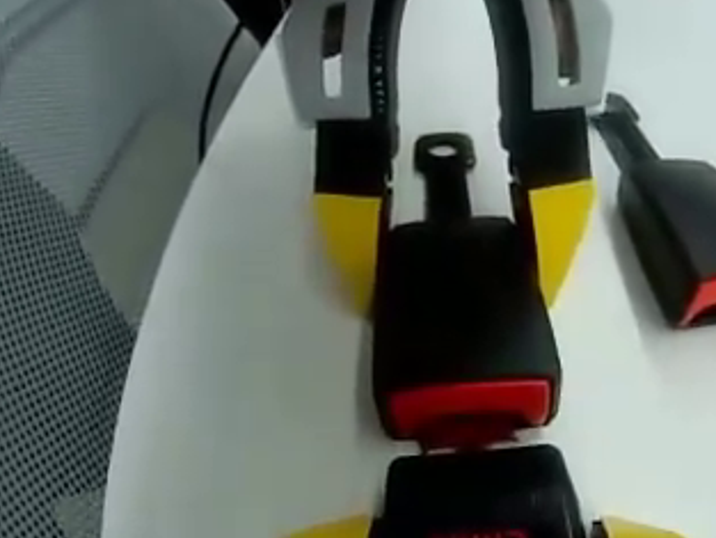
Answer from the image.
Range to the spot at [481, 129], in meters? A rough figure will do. I'd say 0.24 metres.
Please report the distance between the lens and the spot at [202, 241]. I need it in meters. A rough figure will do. Somewhere near 0.23 metres.
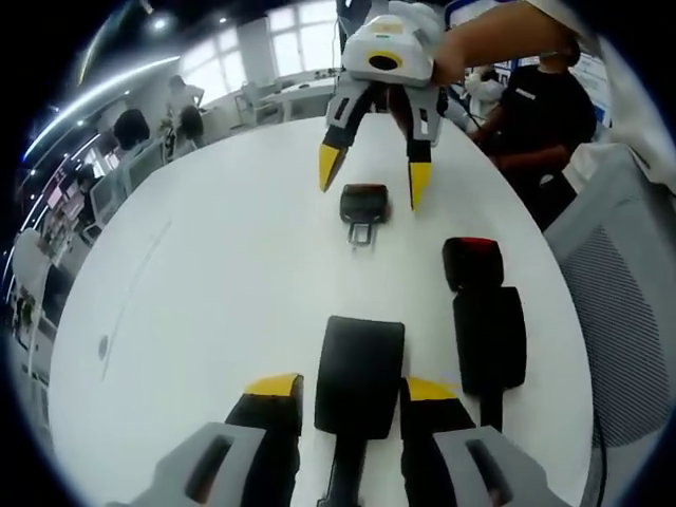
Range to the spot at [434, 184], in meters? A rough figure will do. I'd say 0.27 metres.
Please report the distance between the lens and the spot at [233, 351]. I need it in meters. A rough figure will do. Somewhere near 0.16 metres.
